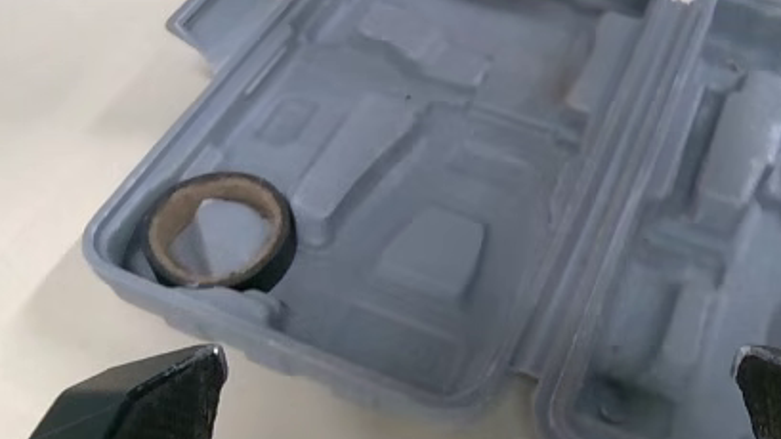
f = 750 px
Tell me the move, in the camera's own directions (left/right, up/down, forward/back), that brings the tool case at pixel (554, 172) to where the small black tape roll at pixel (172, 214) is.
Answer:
Left: 11.5 cm; down: 1.5 cm; back: 1.6 cm.
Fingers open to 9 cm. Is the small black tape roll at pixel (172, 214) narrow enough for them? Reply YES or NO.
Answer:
YES.
